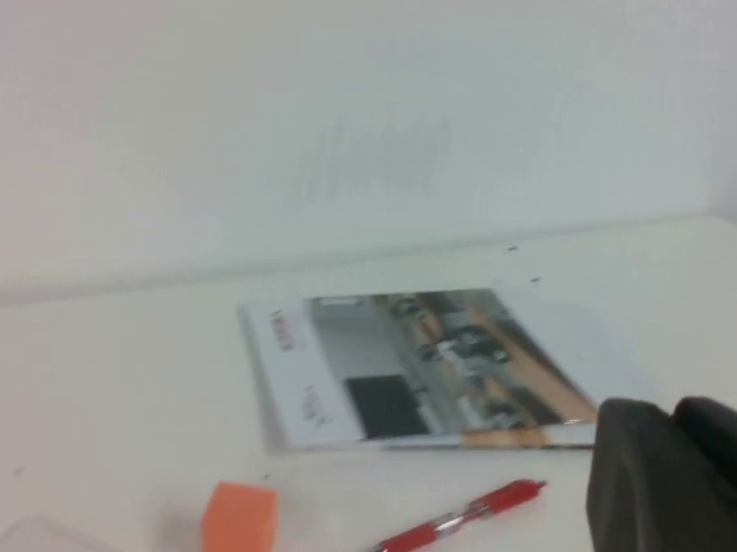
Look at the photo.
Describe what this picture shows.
A printed sheet or booklet with a picture on it, a red pen and a small orange block lie on a white surface in front of a pale wall, with dark gripper fingers at the lower right.
closer one? pixel (x=35, y=181) / the slim red pen near (x=450, y=522)
The slim red pen near (x=450, y=522).
Tell me the distance from the viewpoint to pixel (x=529, y=68).
~77.1 cm.
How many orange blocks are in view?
There is one orange block.
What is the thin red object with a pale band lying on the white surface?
It looks like a red pen.
